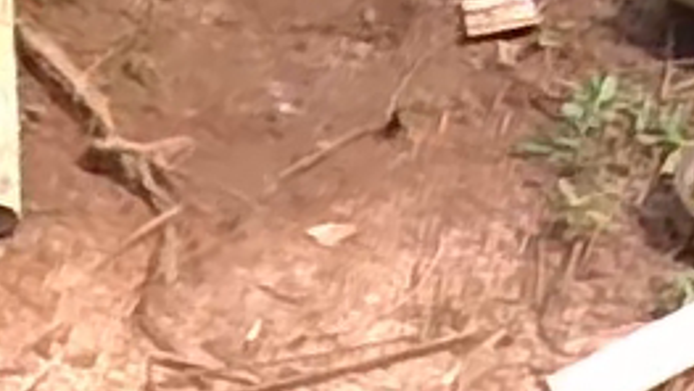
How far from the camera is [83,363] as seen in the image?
1044 mm

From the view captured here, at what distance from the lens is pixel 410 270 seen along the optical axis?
1.075 m

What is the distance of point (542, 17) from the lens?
1.247m

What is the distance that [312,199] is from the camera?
1.137 meters

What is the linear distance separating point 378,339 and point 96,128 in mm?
303

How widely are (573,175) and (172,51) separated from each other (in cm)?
35.8

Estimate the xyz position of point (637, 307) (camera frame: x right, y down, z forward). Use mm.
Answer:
(193, 75, 1027)

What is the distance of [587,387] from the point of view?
0.984 meters

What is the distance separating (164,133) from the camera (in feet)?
3.924

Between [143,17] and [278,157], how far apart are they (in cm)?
20.7

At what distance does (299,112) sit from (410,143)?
99 mm

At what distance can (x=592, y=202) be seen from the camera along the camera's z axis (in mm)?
1101

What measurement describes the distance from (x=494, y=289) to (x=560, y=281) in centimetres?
4.5

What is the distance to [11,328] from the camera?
1.073 metres

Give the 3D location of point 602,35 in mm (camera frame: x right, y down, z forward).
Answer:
(206, -129, 1241)

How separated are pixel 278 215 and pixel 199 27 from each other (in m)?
0.235

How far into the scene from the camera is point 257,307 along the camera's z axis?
1069 mm

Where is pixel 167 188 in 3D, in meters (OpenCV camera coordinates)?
(-0.132, -0.005, 1.148)
